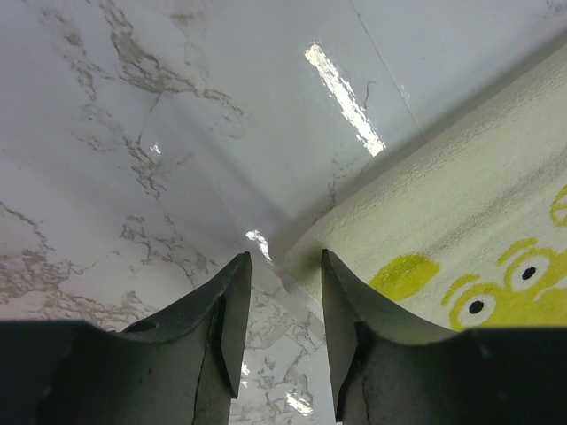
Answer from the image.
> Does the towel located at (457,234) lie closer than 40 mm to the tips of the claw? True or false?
false
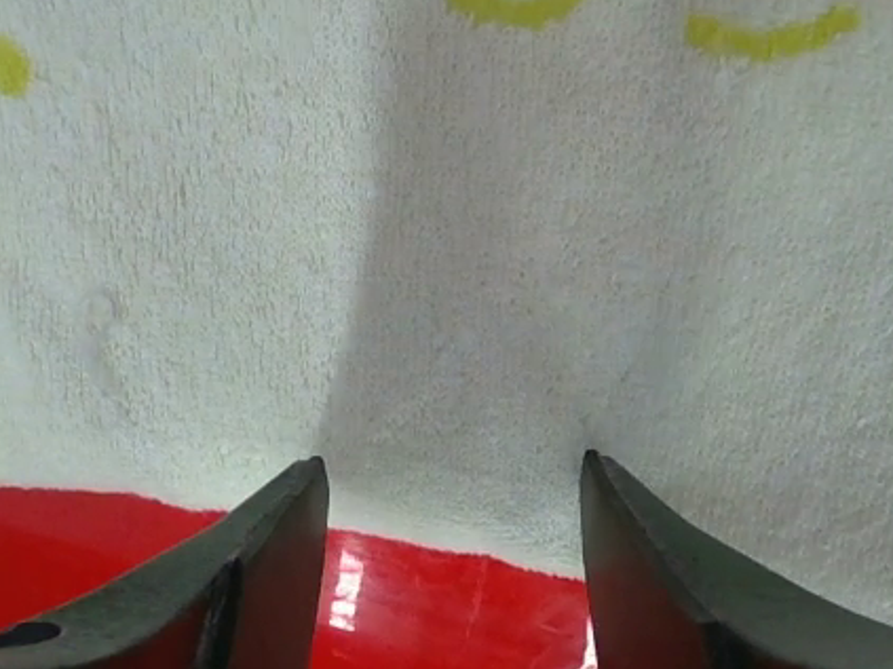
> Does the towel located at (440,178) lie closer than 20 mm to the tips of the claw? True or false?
false
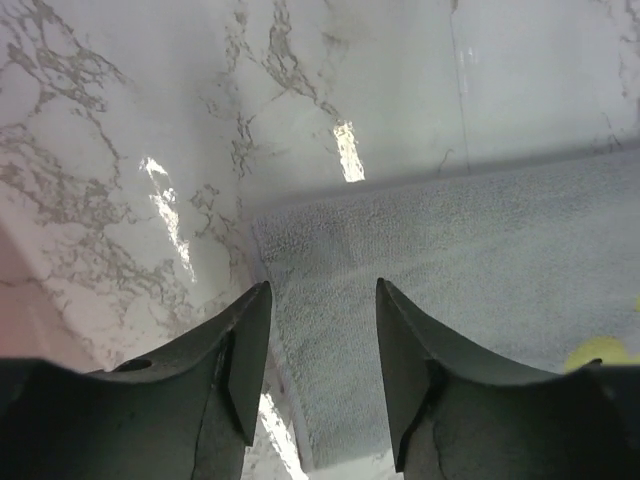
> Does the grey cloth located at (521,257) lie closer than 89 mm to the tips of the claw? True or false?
false
